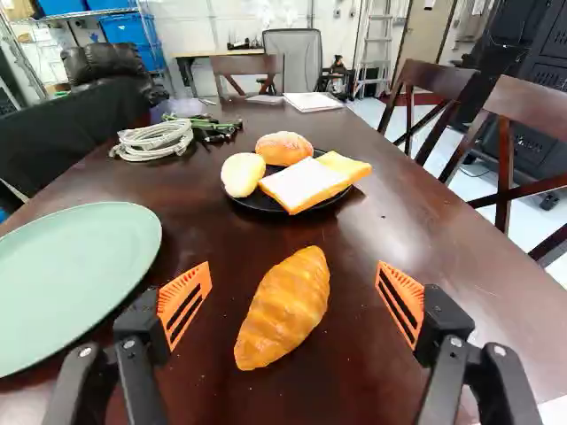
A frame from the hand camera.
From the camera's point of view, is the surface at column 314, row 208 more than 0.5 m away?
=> No
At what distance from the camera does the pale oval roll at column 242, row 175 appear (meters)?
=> About 0.348 m.
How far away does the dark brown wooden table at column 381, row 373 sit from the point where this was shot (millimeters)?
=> Roughly 180 mm from the viewpoint.
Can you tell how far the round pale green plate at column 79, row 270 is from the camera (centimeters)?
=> It's roughly 25.6 cm from the lens.
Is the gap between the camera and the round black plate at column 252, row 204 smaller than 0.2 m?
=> No
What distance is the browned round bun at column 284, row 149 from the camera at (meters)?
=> Close to 0.402 m.
